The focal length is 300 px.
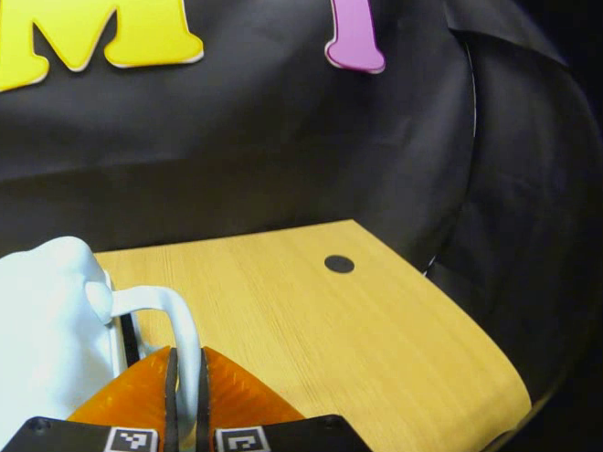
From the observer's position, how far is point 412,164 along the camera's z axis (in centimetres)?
60.9

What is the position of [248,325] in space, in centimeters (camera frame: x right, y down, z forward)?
(-5.4, 12.9, 31.1)

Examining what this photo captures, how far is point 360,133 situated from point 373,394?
0.46 meters

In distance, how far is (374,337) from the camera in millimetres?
321

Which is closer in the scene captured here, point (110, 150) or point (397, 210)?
point (110, 150)

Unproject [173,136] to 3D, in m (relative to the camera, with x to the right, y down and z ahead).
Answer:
(-0.171, -0.146, 0.359)

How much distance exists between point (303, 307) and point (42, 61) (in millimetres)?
520

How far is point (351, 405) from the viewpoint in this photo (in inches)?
9.13

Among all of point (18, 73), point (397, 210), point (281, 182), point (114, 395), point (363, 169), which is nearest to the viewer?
point (114, 395)

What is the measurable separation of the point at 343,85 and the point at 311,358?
1.523 feet

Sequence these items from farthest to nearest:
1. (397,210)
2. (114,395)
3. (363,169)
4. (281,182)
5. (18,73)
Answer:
(397,210) → (363,169) → (281,182) → (18,73) → (114,395)

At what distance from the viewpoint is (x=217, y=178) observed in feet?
1.39

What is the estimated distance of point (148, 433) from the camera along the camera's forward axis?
53 mm

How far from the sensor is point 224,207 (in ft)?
1.49

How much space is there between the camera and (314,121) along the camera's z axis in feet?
1.50

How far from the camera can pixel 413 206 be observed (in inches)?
26.28

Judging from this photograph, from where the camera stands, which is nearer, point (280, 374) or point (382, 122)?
point (280, 374)

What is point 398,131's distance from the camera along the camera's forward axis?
55.7cm

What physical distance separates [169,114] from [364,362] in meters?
0.43

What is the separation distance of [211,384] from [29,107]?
1.430 feet

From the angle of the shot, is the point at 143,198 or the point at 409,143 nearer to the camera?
the point at 143,198

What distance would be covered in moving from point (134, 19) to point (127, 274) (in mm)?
426

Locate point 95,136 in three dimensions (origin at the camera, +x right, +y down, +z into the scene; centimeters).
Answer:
(-26.7, -14.5, 30.2)
